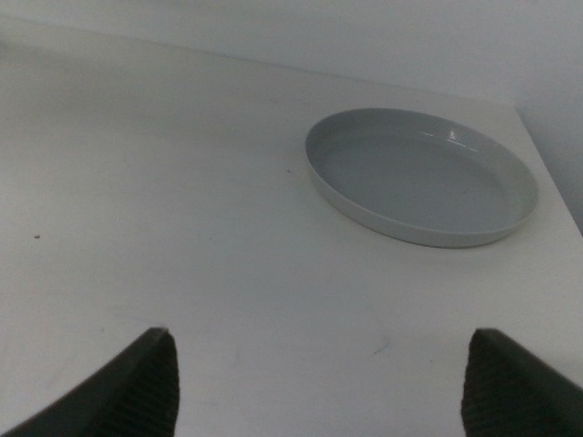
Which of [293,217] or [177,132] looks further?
[177,132]

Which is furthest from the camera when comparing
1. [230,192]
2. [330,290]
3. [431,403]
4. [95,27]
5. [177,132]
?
[95,27]

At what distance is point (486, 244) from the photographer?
1.274 feet

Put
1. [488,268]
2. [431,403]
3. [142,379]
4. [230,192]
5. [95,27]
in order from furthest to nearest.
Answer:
[95,27] → [230,192] → [488,268] → [431,403] → [142,379]

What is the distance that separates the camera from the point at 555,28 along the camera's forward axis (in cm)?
56.5

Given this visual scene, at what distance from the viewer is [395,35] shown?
58.5 cm

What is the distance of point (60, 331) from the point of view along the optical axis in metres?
0.275

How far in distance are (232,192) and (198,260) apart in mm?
80

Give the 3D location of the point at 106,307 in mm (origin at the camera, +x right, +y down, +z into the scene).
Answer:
(-99, 47, 292)

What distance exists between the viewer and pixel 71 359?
0.862 ft

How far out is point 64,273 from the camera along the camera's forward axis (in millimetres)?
309

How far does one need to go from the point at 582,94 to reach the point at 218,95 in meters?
0.390

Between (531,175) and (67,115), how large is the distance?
38.2 centimetres

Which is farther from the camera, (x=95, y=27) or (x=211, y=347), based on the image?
(x=95, y=27)

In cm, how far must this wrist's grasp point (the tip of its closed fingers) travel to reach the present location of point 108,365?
4.6

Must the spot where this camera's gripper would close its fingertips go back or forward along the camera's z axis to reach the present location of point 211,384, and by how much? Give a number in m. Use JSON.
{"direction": "forward", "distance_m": 0.143}

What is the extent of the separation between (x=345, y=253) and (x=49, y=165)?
0.718 ft

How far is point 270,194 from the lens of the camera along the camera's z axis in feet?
1.318

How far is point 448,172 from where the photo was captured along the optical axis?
1.522 feet

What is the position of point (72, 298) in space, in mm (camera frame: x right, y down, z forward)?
(-117, 43, 294)

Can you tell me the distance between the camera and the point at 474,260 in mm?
372

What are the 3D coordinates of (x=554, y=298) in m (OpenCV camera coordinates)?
(0.166, 0.050, 0.350)

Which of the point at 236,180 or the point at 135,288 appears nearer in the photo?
the point at 135,288

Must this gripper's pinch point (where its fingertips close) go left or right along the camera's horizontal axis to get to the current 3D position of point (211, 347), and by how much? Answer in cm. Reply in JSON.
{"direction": "left", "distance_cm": 4.7}

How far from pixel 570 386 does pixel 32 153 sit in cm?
39.5

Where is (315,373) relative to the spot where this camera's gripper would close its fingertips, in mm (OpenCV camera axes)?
(5, 45, 157)
